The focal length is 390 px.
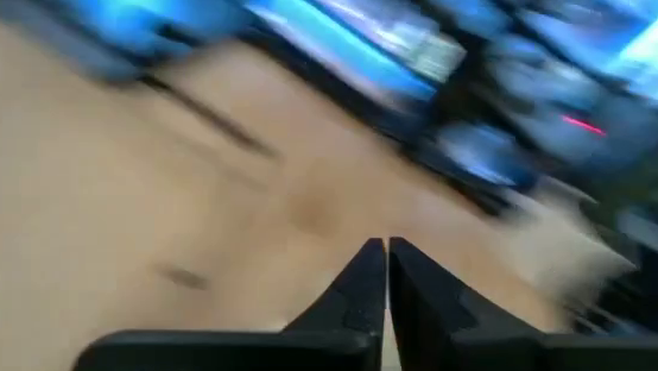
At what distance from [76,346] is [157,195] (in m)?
0.158

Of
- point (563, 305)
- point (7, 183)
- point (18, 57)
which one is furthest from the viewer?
point (563, 305)

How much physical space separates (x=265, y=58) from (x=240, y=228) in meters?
0.380

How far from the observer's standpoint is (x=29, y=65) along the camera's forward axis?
0.426m

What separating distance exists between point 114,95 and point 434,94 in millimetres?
481

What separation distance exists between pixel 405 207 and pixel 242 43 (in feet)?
1.322

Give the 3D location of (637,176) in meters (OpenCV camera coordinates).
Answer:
(0.445, -0.013, 0.528)

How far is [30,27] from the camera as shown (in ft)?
1.515

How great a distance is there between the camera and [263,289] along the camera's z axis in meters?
0.395

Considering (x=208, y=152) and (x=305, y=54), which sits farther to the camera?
(x=305, y=54)

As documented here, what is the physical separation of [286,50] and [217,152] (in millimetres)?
326

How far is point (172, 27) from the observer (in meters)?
0.567

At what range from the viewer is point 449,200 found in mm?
698

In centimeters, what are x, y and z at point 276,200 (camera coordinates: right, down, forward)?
(-6.5, 1.9, 48.4)

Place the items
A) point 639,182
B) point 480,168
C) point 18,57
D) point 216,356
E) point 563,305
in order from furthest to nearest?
point 480,168, point 563,305, point 639,182, point 18,57, point 216,356

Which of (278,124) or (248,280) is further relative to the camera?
(278,124)

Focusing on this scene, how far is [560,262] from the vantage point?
58.8cm

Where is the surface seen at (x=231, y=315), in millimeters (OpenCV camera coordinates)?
(-91, 121, 361)

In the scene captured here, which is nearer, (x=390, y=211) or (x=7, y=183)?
(x=7, y=183)

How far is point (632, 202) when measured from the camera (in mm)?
535

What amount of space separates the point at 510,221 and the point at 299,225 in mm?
405

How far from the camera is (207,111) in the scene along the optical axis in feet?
1.721

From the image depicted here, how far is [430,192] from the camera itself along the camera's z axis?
2.239 feet
